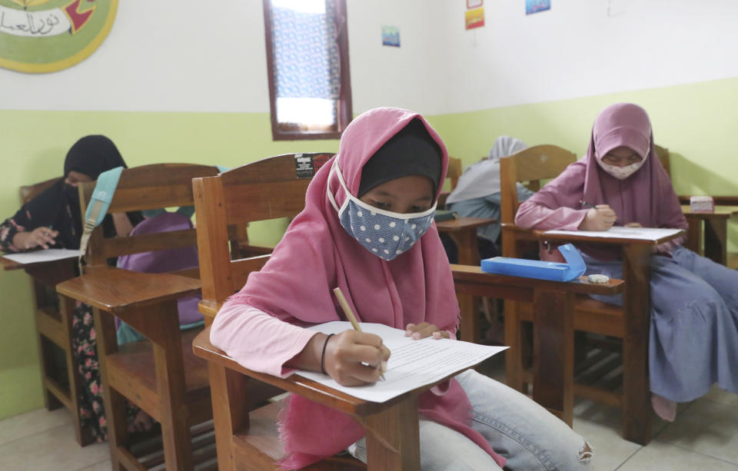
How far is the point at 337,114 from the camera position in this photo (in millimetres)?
3697

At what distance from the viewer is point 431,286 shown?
1083 millimetres

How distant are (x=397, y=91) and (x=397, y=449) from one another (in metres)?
3.55

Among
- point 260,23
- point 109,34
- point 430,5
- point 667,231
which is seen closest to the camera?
point 667,231

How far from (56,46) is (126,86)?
0.34 meters

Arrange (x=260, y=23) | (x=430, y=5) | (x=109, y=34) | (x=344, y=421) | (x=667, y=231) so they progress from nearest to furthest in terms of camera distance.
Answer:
(x=344, y=421) < (x=667, y=231) < (x=109, y=34) < (x=260, y=23) < (x=430, y=5)

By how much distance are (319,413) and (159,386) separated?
0.72m

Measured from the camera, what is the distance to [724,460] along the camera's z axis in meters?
1.76

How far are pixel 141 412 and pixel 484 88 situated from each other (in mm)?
3141

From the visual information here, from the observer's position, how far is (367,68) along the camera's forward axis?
380 centimetres

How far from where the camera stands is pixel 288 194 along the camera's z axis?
54.8 inches

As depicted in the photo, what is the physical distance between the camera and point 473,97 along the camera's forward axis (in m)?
4.10

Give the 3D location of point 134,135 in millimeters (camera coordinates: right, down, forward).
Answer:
(-1175, -500, 2754)

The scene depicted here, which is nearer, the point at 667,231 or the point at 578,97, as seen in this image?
the point at 667,231

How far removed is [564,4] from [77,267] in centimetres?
315

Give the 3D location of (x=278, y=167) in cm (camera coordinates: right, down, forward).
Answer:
(-22, -17, 136)

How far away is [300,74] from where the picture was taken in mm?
3457

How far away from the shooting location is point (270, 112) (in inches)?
129

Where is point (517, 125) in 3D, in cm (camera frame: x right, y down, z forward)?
(104, -77, 384)

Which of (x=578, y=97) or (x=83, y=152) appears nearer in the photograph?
(x=83, y=152)

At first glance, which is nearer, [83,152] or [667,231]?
[667,231]

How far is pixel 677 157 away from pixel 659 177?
1111 millimetres

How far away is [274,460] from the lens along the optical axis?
985mm
